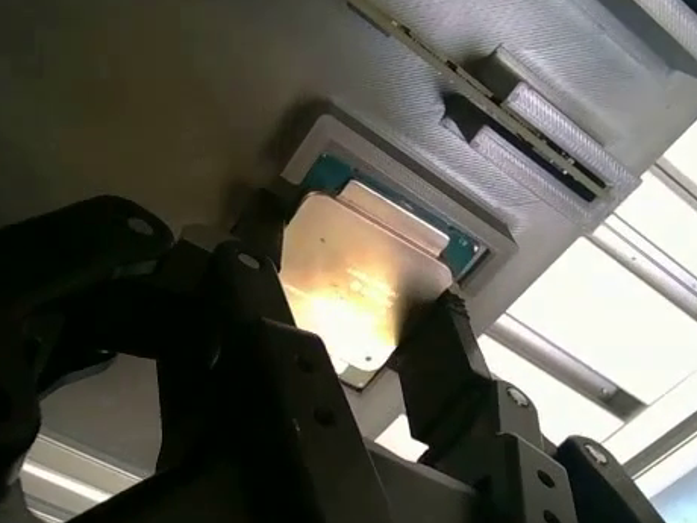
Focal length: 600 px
the surface at x=82, y=140 z distance from camera	140 mm
the surface at x=671, y=176 distance from viewpoint	159 mm
farther item, the surface at x=520, y=15 vs the surface at x=349, y=357	the surface at x=349, y=357
the surface at x=414, y=256 depth (from camera)	141 mm
the surface at x=417, y=173 observed depth	141 mm
the surface at x=108, y=267 camera depth	93 mm
the surface at x=520, y=15 to the surface at x=108, y=267 straight line	99 mm
